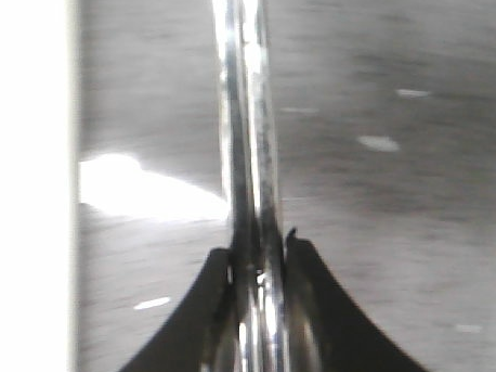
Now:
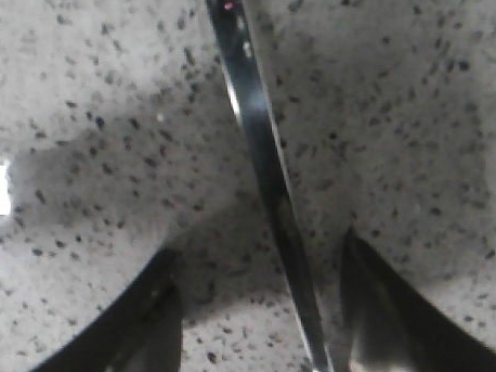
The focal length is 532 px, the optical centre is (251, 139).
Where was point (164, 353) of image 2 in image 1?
on the gripper
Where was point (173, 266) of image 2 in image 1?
on the gripper
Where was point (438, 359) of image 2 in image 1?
on the gripper
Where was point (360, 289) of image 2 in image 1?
on the gripper
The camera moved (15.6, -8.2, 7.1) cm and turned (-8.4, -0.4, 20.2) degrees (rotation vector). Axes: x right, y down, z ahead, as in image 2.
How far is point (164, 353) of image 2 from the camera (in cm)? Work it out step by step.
Same point in image 1: it moves with the camera, so can't triangulate
Depth ≈ 9.3 cm
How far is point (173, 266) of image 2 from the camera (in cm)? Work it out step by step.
Same point in image 1: it moves with the camera, so can't triangulate
Depth ≈ 10.3 cm
